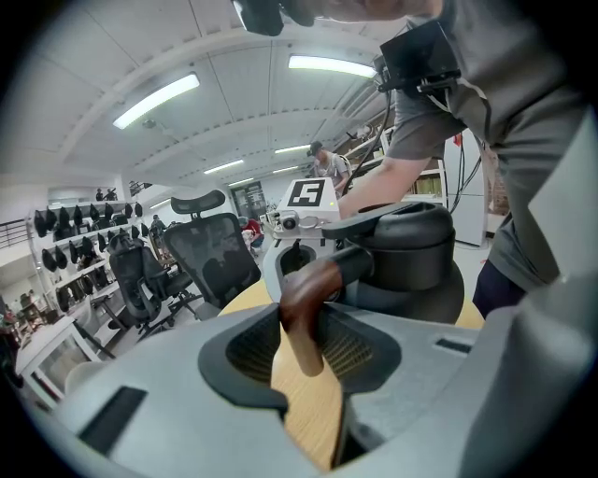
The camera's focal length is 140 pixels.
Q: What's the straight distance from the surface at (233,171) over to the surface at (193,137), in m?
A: 2.56 meters
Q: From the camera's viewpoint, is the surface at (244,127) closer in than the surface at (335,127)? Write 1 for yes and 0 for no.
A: 1
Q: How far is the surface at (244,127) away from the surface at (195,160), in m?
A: 1.89 meters
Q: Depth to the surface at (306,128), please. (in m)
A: 3.37 meters
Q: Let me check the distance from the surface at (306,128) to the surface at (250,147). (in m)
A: 1.73 meters
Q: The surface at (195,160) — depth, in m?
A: 3.17 meters
